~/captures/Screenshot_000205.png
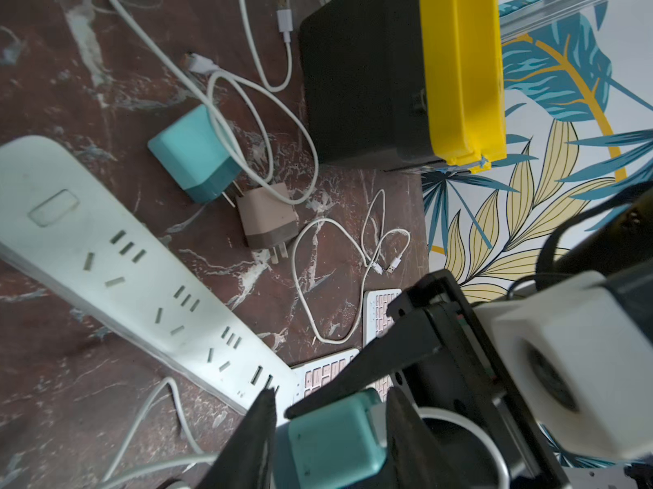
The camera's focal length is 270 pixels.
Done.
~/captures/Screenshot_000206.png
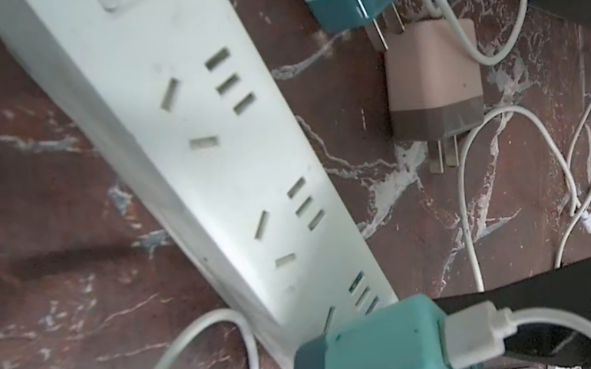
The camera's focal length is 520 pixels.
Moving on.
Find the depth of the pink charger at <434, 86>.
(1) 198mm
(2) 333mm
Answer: (1)
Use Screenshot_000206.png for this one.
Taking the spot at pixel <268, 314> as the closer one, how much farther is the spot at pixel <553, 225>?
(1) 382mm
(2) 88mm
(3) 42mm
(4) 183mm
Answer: (4)
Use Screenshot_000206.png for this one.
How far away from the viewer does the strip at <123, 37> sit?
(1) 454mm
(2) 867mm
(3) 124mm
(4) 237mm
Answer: (3)
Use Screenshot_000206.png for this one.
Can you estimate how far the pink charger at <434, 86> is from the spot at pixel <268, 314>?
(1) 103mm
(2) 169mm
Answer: (1)
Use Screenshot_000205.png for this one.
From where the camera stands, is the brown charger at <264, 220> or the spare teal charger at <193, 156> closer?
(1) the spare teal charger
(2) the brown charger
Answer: (1)
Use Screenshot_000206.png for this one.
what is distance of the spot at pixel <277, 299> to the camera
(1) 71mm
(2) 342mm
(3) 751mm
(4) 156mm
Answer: (4)
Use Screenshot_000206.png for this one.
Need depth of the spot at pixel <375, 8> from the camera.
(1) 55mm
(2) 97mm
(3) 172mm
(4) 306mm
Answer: (3)
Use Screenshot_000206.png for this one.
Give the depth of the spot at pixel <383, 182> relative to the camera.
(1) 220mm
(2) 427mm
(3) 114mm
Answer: (1)
